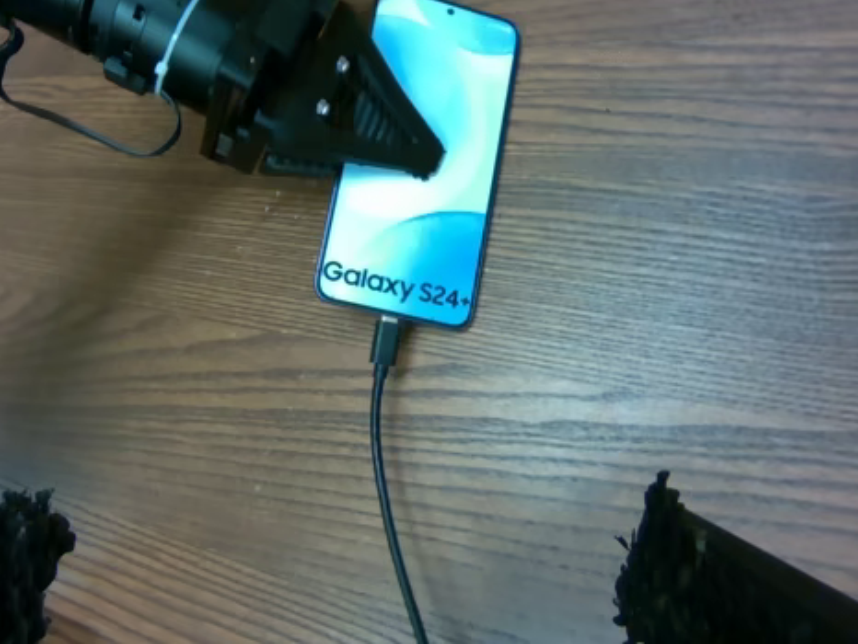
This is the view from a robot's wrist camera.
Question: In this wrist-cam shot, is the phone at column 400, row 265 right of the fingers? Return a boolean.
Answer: true

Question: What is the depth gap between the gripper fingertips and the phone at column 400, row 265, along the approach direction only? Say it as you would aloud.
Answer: twenty centimetres

